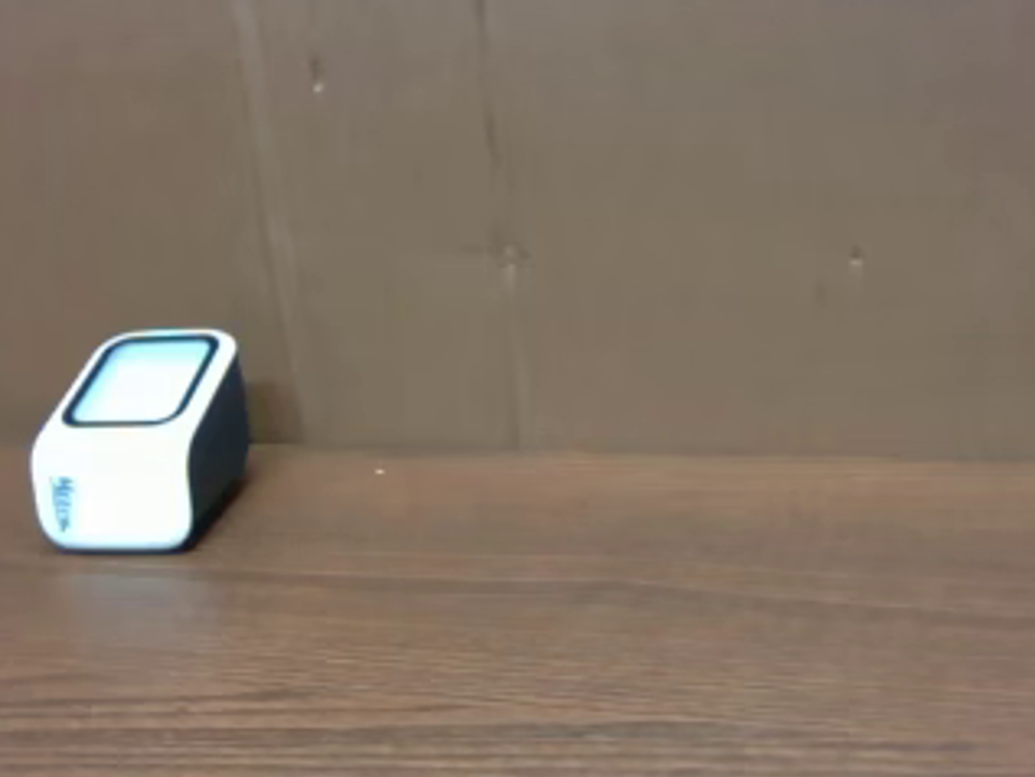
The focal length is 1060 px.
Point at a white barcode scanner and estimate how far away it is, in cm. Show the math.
Pixel: (138, 445)
Endpoints: (37, 440), (246, 440)
Apparent size = 246 − 37 = 209 px
True size ≈ 11.1 cm
Depth = focal length × true size / apparent size = 1060 × 11.1 / 209 = 56.3 cm
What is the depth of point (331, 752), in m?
0.406
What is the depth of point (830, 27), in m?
0.520
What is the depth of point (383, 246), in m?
0.628
